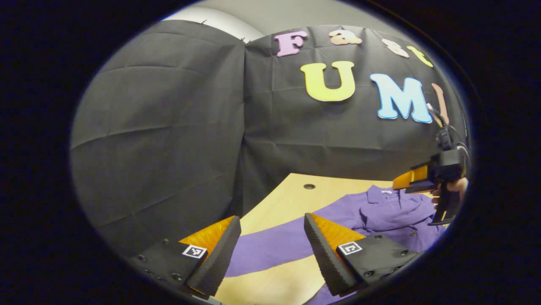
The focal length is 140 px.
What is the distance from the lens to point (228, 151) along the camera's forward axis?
0.998 metres

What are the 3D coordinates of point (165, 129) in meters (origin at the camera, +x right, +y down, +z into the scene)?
(-0.582, -0.159, 0.569)

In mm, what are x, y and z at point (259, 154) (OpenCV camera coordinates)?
(-87, -4, 1060)

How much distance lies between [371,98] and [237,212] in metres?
1.397

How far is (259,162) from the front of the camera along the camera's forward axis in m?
1.071

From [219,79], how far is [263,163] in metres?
0.858

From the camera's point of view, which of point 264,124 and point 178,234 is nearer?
point 178,234

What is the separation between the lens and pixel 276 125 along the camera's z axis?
0.943 metres

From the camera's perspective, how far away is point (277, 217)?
39.0cm

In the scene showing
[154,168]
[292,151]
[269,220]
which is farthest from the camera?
[292,151]

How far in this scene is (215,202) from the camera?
876 mm

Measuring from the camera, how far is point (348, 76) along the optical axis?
617 mm

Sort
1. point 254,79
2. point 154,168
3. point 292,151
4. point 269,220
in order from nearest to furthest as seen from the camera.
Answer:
1. point 269,220
2. point 154,168
3. point 292,151
4. point 254,79

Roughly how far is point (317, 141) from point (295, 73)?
1.953 ft

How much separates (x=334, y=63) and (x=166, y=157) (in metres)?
1.253

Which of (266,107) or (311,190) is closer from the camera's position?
(311,190)

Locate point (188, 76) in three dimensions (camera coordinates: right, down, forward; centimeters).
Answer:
(-55.1, -60.0, 63.4)

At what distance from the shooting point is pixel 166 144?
58.4 cm

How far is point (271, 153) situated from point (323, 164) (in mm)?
387

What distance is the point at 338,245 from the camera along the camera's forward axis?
65mm

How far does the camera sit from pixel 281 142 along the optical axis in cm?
93.6

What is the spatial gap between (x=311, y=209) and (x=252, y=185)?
79.7 cm

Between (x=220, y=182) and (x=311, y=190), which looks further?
(x=220, y=182)
